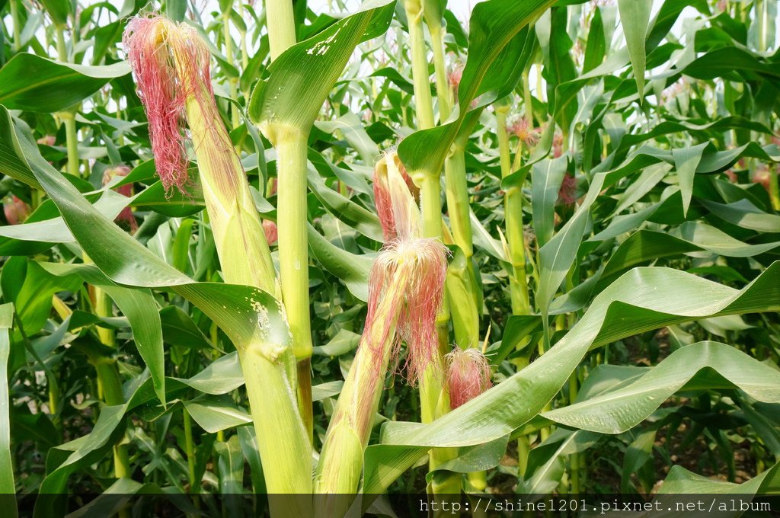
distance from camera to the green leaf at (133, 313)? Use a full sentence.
The range from the camera to the green leaf at (133, 313) is 566 mm.
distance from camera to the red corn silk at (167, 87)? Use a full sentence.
The range from the camera to the red corn silk at (167, 87) is 547 mm.
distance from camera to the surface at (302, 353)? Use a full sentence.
The range from the camera to the surface at (302, 353) is 539 mm.
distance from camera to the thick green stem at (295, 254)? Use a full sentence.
The range from the camera to the thick green stem at (295, 254) is 544 mm.
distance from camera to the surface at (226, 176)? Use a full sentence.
The range from the camera to the surface at (226, 176) is 541 mm.
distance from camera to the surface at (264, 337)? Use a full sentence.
The range from the camera to the surface at (264, 337) is 516 mm.
